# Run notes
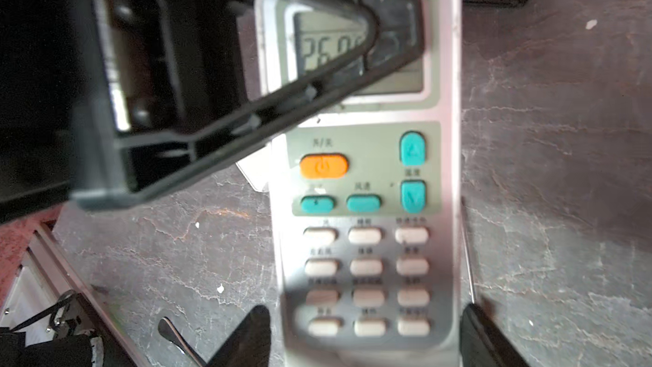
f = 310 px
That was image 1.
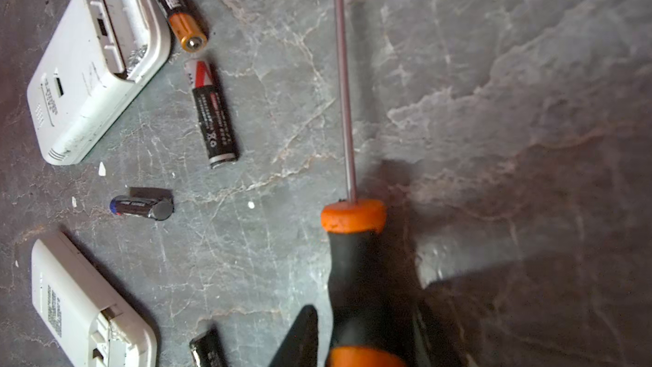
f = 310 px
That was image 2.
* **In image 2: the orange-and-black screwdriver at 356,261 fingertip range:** 0.022 m
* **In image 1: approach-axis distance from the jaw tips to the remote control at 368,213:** 0.011 m
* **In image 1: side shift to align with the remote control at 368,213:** Right by 0.003 m
